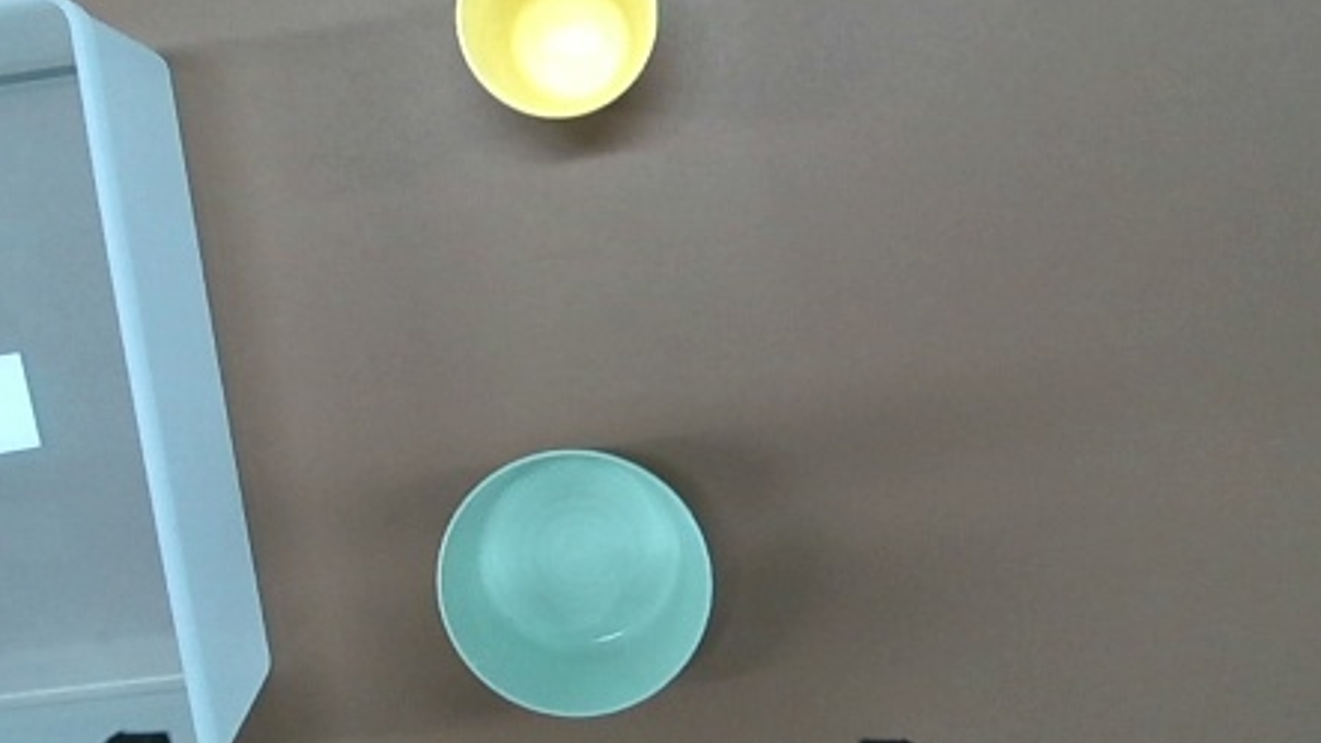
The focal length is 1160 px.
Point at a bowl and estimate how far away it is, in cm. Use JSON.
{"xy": [577, 586], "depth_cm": 54.4}
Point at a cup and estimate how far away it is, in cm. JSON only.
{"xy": [559, 19], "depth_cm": 50.9}
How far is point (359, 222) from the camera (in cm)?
52.7
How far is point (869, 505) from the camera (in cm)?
53.6
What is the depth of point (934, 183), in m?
0.514
